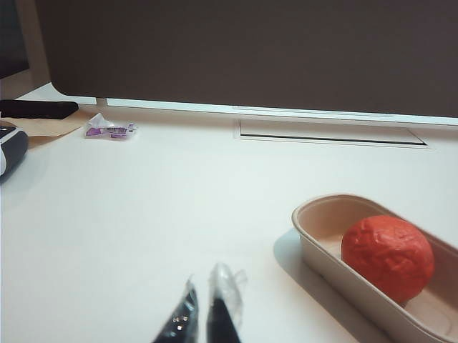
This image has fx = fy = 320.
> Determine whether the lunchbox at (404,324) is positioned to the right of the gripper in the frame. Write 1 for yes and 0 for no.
1
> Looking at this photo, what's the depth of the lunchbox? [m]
About 0.233 meters.
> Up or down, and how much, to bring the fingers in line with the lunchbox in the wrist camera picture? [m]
0.129 meters down.
